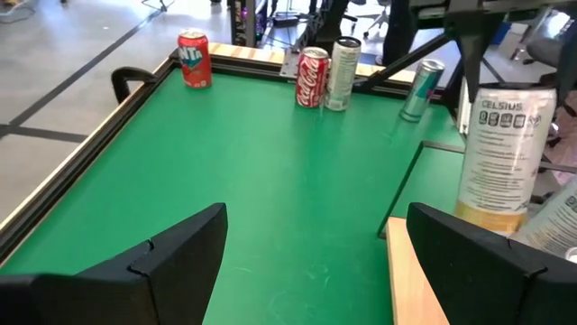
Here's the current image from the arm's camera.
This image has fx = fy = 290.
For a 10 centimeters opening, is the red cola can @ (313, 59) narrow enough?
yes
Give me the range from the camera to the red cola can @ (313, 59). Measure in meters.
0.602 meters
